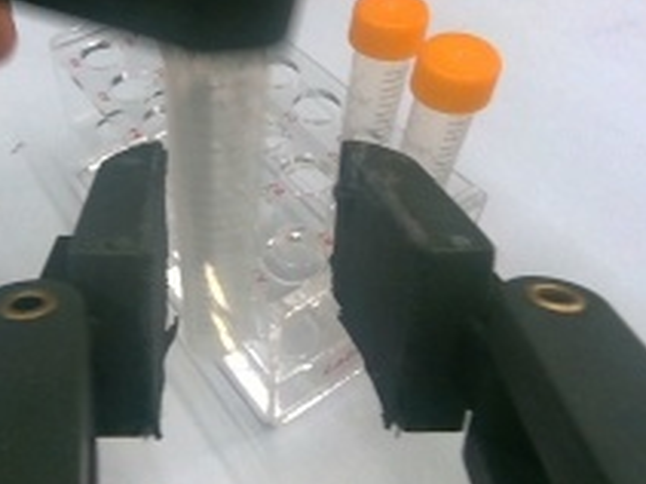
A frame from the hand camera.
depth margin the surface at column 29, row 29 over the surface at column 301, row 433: 5.2 inches
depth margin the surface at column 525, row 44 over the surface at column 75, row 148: 3.1 inches
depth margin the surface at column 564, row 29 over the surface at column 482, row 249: 12.6 inches
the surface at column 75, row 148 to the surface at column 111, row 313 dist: 10.2 inches
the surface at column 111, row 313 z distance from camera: 3.0 inches
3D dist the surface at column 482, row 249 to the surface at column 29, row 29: 14.4 inches
